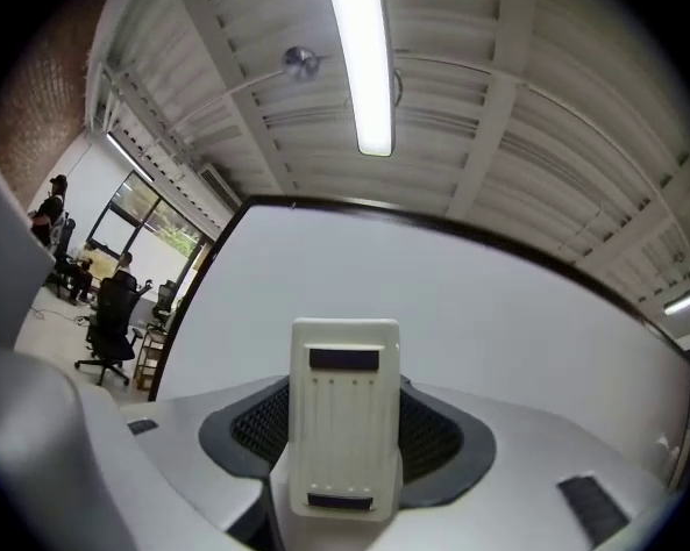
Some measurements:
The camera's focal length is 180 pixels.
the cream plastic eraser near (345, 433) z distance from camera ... 66 mm
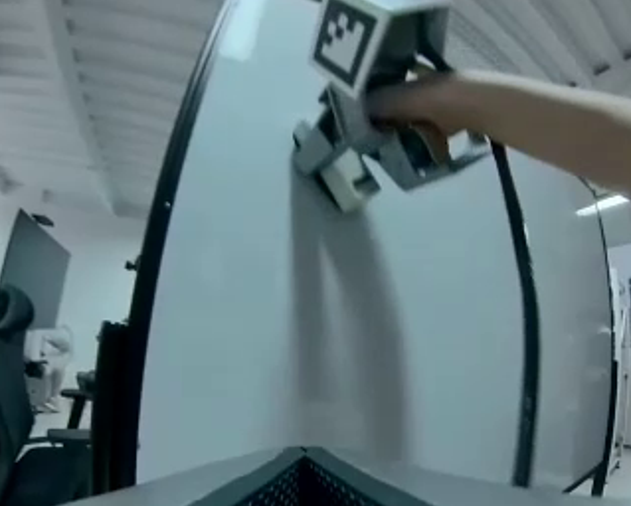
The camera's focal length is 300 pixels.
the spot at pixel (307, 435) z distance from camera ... 267 mm
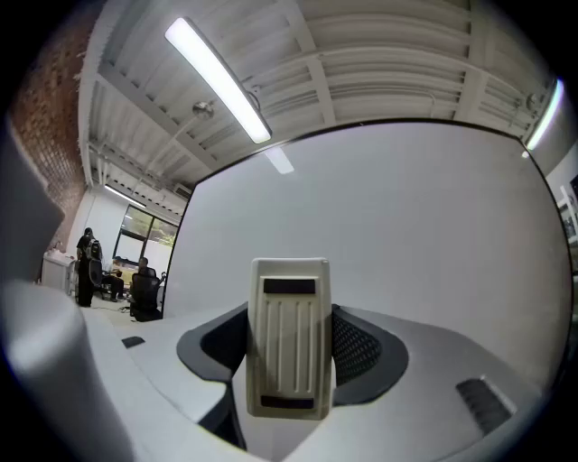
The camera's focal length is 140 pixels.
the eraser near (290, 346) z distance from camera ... 70 mm
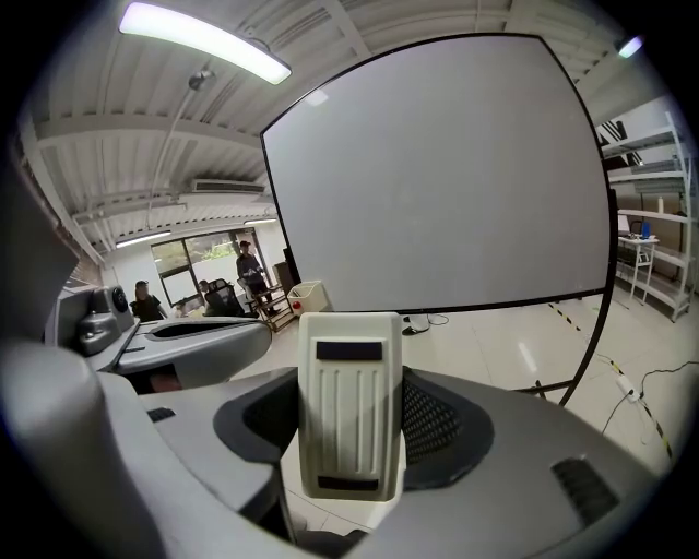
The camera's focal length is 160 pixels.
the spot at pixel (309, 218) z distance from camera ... 579 mm
